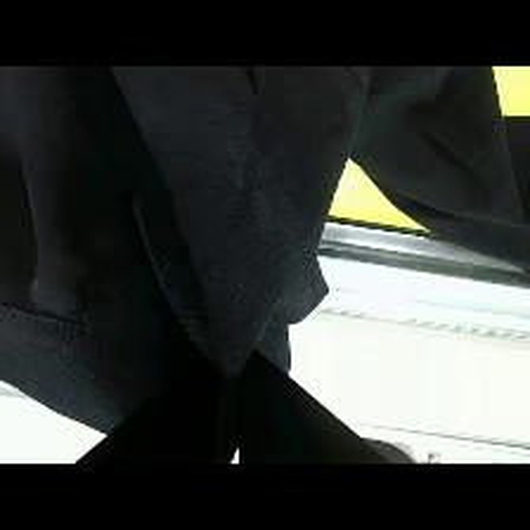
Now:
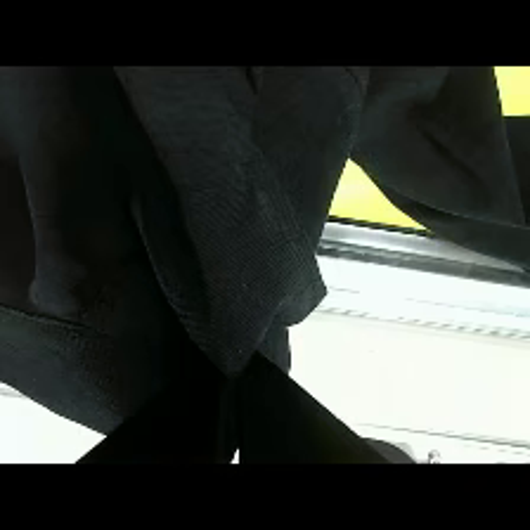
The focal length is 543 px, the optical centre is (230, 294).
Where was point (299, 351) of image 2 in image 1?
[299, 351]
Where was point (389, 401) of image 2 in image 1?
[387, 400]
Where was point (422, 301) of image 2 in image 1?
[420, 301]
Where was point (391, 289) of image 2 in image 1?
[390, 289]
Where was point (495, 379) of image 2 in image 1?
[492, 379]
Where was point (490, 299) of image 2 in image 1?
[488, 299]
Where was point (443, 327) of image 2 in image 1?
[441, 327]
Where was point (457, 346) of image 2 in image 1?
[455, 346]
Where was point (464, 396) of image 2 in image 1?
[462, 396]
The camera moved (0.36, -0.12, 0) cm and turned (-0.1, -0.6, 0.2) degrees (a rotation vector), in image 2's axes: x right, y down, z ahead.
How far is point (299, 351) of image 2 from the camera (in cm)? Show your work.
Same point in image 1: (299, 351)
Lens distortion: small
Without the rotation = (299, 351) rotated by (0.1, 0.6, -0.2) degrees = (305, 350)
Shift in x = 305 - 299 = 6 px, too small to triangulate
Estimated depth ~ 38.7 cm
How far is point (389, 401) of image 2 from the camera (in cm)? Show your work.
Same point in image 1: (387, 400)
Lens distortion: small
Without the rotation = (387, 400) rotated by (0.1, 0.6, -0.2) degrees = (393, 399)
Shift in x = 393 - 389 = 4 px, too small to triangulate
Estimated depth ~ 40.3 cm
